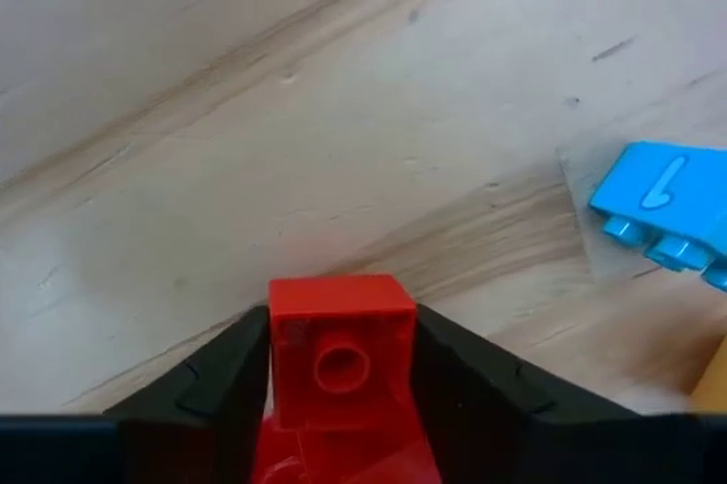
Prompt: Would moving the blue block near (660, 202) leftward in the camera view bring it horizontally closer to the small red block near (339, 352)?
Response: yes

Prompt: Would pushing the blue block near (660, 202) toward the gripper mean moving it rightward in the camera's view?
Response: no

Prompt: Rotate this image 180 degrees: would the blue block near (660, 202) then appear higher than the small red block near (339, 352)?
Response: no

